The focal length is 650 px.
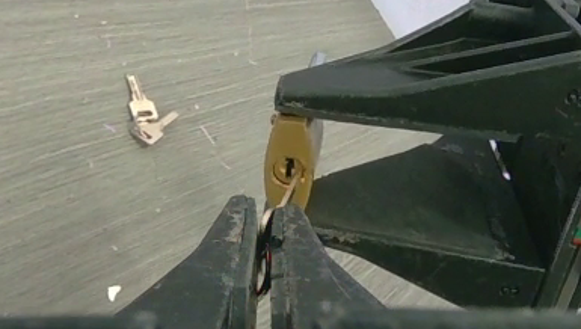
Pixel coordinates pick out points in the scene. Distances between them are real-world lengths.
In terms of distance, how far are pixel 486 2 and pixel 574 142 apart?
5.6cm

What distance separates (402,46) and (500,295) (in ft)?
0.248

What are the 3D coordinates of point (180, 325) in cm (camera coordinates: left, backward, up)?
(1.3, -7.8, -1.9)

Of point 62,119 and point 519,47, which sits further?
point 62,119

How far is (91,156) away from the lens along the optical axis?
0.402m

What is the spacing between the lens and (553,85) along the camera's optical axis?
154 millimetres

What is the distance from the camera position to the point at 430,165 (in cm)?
21.4

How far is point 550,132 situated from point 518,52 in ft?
0.085

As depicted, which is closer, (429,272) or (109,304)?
(429,272)

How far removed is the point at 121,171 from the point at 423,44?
0.269m

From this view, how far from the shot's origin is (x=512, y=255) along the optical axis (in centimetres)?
18.2

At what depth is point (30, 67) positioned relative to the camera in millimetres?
404

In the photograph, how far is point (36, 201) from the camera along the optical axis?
363mm

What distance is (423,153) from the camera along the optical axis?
219 millimetres

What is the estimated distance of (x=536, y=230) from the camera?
0.620 feet

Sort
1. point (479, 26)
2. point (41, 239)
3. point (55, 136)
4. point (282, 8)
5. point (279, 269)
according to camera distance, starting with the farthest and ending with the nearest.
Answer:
point (282, 8) > point (55, 136) > point (41, 239) > point (479, 26) > point (279, 269)

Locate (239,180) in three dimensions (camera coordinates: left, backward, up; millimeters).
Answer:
(38, -484, -11)
